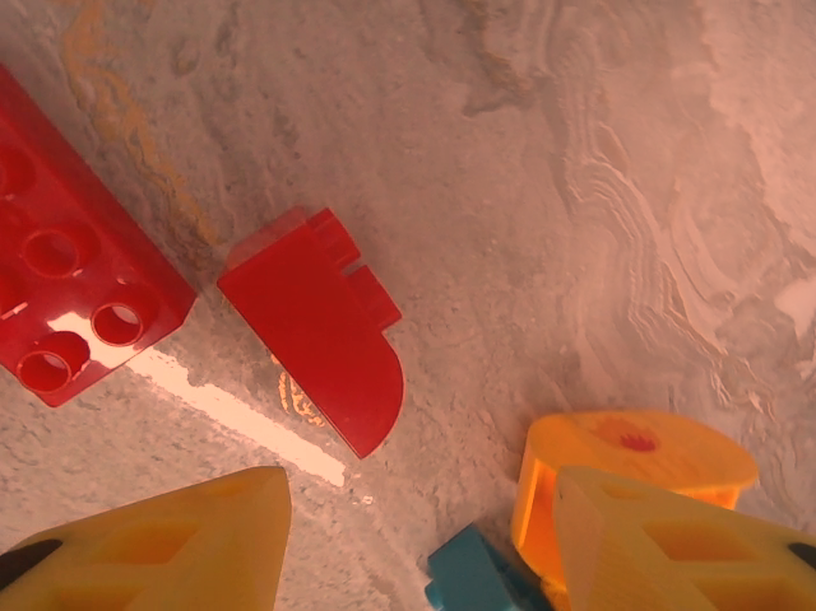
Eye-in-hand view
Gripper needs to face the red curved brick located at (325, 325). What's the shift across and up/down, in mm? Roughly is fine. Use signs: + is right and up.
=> [-18, 28]
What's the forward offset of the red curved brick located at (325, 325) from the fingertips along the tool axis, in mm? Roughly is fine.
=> 15
